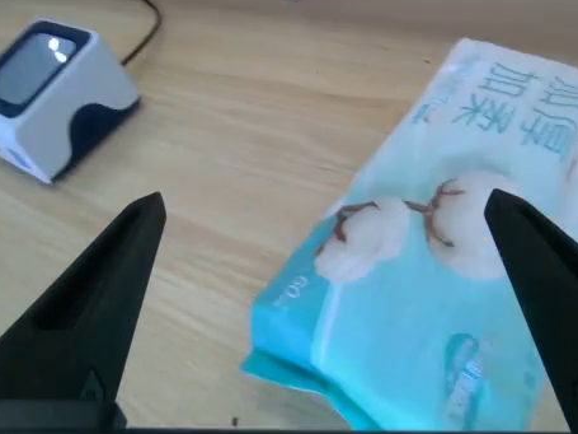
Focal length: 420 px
Question: Distance of the spot at pixel (328,260) from the lens? Answer in a sentence.
Answer: The distance from the camera to the spot at pixel (328,260) is 18.0cm.

Question: The spot at pixel (169,78) — depth? Answer in a sentence.
Answer: The spot at pixel (169,78) has a depth from the camera of 39.6cm.

Question: Can you tell how far the spot at pixel (224,64) is from the camera? Answer in a sentence.
Answer: The spot at pixel (224,64) is at a depth of 38.9cm.

Question: i need the depth for the spot at pixel (93,140)
Answer in a sentence.
Answer: The estimated depth of the spot at pixel (93,140) from the camera is 34.8cm.

